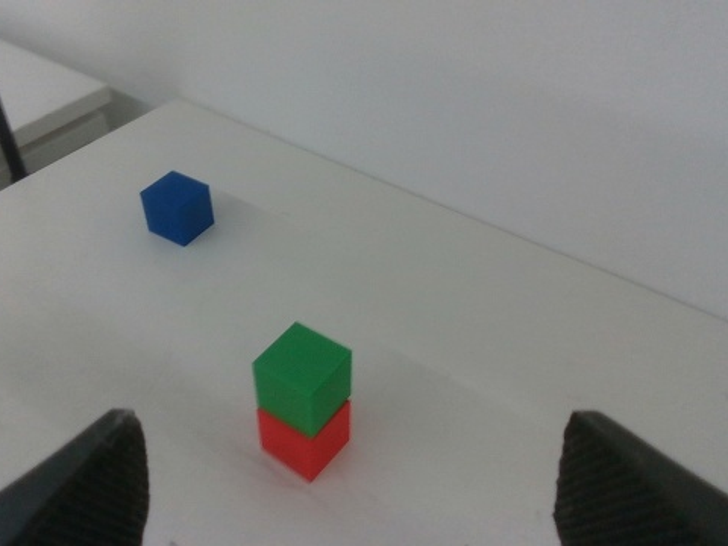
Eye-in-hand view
Operator: Give me the difference in range between the blue cube @ (176, 207) and the green cube @ (304, 367), the first being farther. Use inches. Answer in JSON.
Robot: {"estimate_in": 7.9}
Operator: How far is pixel (147, 99) from me, looking through this camera? Use inches. Answer in JSON.
Robot: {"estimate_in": 38.7}
Operator: Identify the one closer to the camera: pixel (528, 314) or pixel (21, 423). Answer in JSON.
Robot: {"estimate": "pixel (21, 423)"}
Operator: How far into the scene is pixel (713, 205), counting from the camera? Use inches. Answer in JSON.
Robot: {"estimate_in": 24.0}
Operator: How far does the green cube @ (304, 367) sit from the blue cube @ (176, 207)? Use inches. Answer in JSON.
Robot: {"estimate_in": 11.0}
Operator: What depth does the camera see pixel (364, 305) at? Use inches. Answer in JSON.
Robot: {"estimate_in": 26.0}
Operator: Please report the distance between the lens and pixel (601, 232). Use inches. Answer in JSON.
Robot: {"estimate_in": 27.0}
